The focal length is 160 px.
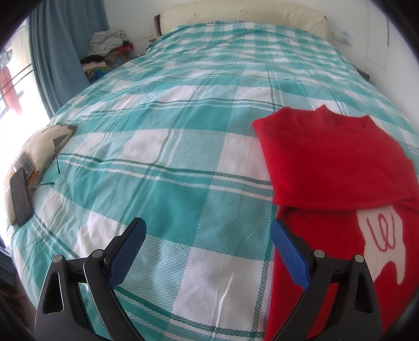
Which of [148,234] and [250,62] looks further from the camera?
[250,62]

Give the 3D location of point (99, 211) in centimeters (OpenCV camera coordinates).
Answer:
(-15.1, 5.2, 18.7)

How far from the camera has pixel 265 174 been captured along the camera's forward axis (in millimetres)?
197

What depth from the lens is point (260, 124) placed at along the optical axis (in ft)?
0.717

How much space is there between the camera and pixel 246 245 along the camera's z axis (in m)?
0.144

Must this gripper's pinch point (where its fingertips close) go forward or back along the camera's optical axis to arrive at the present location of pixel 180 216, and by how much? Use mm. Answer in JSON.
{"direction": "forward", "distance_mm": 40}

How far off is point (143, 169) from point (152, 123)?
0.112 metres

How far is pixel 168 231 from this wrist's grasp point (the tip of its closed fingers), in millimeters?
57

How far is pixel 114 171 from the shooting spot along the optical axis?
0.228 meters

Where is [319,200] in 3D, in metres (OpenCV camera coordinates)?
(0.125, 0.029, 0.149)

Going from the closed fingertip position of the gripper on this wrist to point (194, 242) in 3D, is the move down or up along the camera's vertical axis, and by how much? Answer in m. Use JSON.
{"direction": "down", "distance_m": 0.033}

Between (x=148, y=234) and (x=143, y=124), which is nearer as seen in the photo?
(x=148, y=234)

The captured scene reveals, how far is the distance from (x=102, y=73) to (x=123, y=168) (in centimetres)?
182.9

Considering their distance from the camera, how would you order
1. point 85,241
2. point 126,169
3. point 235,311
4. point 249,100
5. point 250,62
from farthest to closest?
point 250,62 > point 249,100 > point 126,169 > point 85,241 > point 235,311

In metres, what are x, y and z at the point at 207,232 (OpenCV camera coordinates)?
(0.001, 0.058, 0.156)

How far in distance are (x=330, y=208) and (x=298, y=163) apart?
71 mm

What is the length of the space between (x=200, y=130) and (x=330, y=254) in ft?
0.807

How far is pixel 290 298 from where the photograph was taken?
0.097 metres

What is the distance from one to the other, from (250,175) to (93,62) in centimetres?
202.9

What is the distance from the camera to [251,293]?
0.371 feet

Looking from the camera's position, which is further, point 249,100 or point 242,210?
point 249,100

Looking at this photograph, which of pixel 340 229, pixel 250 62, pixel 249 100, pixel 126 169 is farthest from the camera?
pixel 250 62

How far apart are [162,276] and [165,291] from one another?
1.6 cm

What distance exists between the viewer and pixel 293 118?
232 mm

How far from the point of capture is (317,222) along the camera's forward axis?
13.8cm

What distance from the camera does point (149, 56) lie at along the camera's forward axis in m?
0.960

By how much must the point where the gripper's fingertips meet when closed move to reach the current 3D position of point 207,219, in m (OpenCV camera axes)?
(0.000, 0.013, 0.034)
